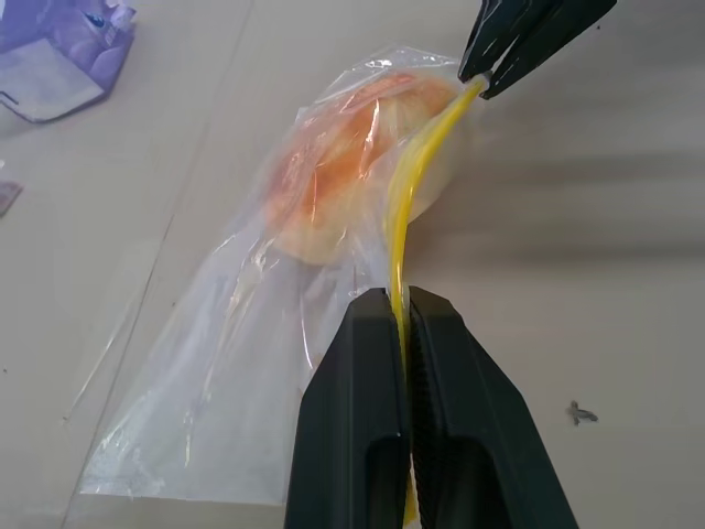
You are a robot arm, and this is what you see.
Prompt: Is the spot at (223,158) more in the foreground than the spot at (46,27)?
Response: Yep.

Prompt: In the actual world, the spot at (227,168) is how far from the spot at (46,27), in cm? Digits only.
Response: 19.0

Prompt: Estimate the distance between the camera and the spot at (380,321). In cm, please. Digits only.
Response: 7.7

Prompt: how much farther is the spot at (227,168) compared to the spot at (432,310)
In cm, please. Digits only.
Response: 17.6

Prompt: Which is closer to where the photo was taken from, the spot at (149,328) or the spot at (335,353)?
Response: spot at (335,353)

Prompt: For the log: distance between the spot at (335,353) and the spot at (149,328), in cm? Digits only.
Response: 18.0

